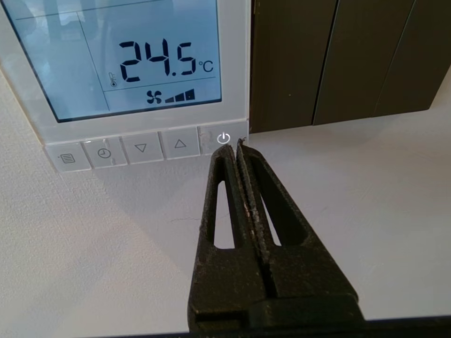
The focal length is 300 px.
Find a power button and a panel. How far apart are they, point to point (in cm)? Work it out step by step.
Power button: at (223, 138), depth ≈ 12.6 cm
Panel: at (33, 101), depth ≈ 11.1 cm
Difference across the image ≈ 7.3 cm
Depth difference = 12.6 - 11.1 = 1.5 cm
Distance = √(difference across the image² + depth difference²) = √(7.3² + 1.5²) = 7.5 cm
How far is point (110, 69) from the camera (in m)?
0.106
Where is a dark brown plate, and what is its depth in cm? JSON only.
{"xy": [338, 61], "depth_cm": 11.6}
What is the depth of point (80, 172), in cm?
15.5
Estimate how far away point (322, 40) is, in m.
0.110
